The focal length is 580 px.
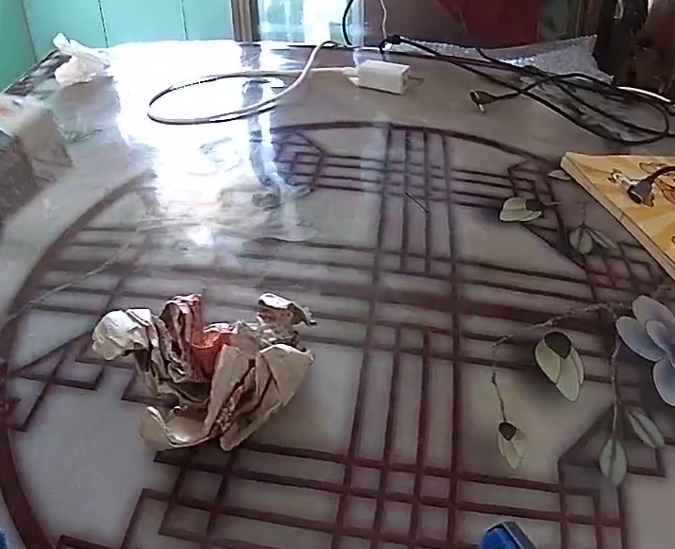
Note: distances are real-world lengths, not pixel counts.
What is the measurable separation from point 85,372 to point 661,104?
2.131 feet

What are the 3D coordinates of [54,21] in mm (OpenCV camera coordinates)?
(-1317, -1311, 2439)

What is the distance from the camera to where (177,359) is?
0.207 meters

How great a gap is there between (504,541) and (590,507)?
14.4 cm

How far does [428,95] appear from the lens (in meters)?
0.523

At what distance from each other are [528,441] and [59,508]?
0.658ft

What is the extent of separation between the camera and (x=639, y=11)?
2.626 feet

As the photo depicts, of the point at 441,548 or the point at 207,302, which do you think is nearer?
the point at 441,548

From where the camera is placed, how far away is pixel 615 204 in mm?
384

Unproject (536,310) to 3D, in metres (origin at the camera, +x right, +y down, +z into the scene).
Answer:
(0.109, 0.016, 0.304)

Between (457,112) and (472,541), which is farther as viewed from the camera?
(457,112)

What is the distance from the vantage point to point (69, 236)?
1.126 ft

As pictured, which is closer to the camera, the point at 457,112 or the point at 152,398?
the point at 152,398

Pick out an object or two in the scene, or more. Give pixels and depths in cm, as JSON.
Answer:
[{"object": "wooden board", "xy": [666, 215], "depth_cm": 38.2}, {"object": "wrapper", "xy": [210, 370], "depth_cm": 20.9}]

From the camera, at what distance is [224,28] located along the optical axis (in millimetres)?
2483

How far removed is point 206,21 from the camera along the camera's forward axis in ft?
8.062

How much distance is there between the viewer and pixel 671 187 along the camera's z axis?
420mm

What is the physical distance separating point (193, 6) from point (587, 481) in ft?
8.731
